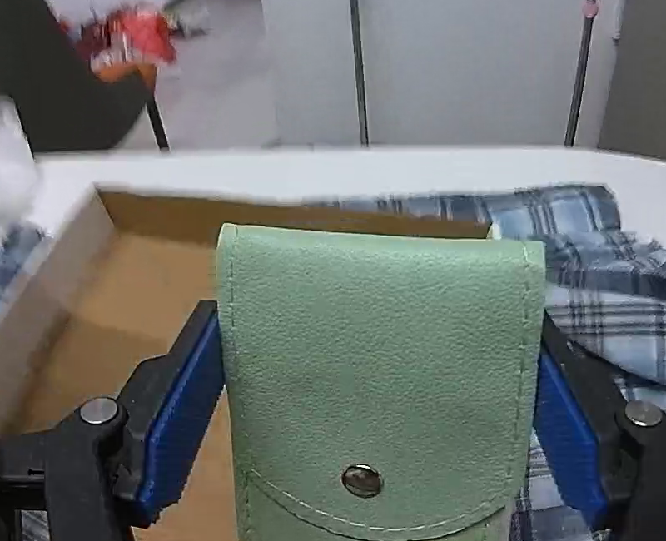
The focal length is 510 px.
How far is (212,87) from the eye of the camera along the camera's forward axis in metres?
2.166

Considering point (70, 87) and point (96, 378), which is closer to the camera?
point (96, 378)

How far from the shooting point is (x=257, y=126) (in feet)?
6.236

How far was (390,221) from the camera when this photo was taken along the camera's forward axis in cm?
26.3

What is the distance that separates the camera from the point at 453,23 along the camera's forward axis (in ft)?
3.786

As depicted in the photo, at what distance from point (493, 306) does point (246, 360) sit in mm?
52

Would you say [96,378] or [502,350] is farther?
[96,378]

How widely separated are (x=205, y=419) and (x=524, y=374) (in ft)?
0.207

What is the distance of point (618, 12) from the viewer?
104.5 centimetres

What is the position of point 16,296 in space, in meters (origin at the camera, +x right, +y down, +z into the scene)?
(-0.168, 0.021, 0.235)

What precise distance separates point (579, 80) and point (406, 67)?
1.642ft

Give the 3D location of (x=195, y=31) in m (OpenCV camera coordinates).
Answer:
(-0.824, -1.354, 2.659)

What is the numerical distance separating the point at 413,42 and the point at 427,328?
1.275m

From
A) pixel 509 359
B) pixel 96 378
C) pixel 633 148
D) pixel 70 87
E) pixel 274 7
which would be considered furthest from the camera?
pixel 274 7

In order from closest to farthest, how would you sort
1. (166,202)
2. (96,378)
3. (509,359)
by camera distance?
(509,359), (96,378), (166,202)

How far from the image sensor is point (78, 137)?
933 mm

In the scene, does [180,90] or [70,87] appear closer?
[70,87]

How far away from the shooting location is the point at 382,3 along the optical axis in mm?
1150

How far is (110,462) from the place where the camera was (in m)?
0.072

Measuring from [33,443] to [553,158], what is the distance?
0.387 meters

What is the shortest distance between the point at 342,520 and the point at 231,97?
2174mm

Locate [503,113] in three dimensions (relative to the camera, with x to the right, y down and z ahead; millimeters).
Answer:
(473, -426, 1314)

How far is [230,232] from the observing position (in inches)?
4.22
